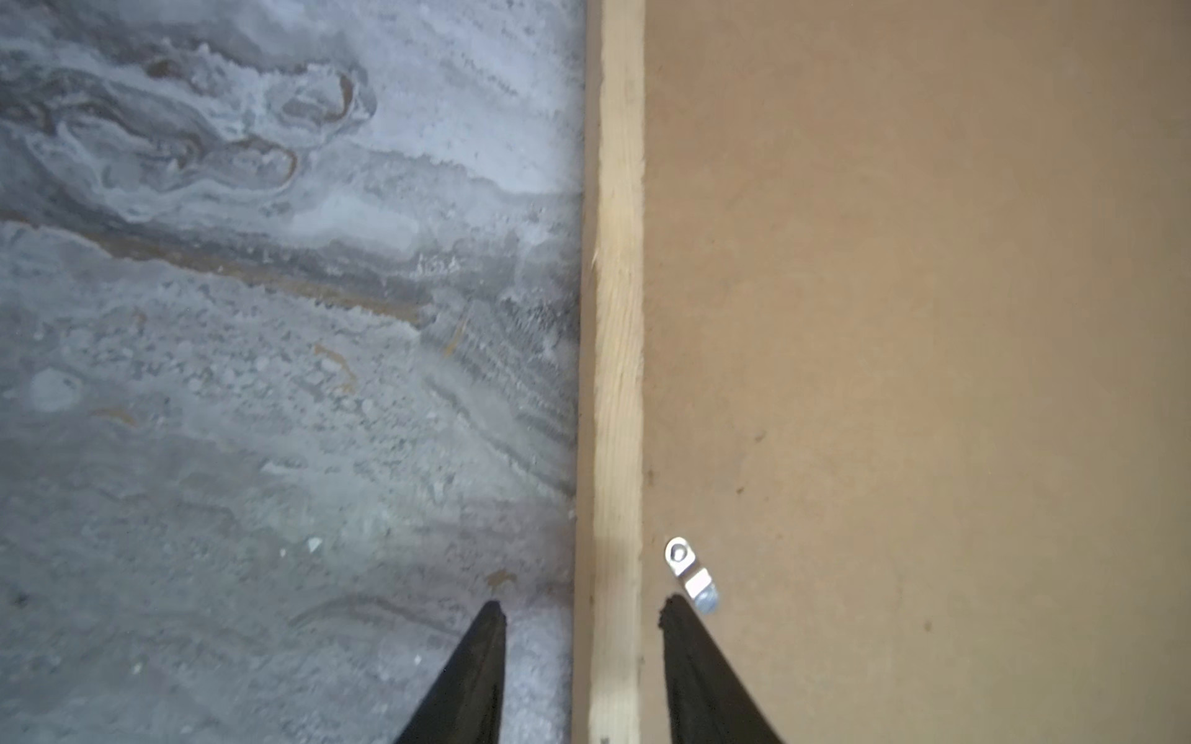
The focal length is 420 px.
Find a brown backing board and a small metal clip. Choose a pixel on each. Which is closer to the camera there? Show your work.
Brown backing board: at (915, 398), depth ≈ 14.9 cm
Small metal clip: at (688, 569), depth ≈ 12.7 cm
Depths: 12.7 < 14.9
Answer: small metal clip
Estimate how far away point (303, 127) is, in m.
0.122
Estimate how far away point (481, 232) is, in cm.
13.1
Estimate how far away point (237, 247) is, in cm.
11.6
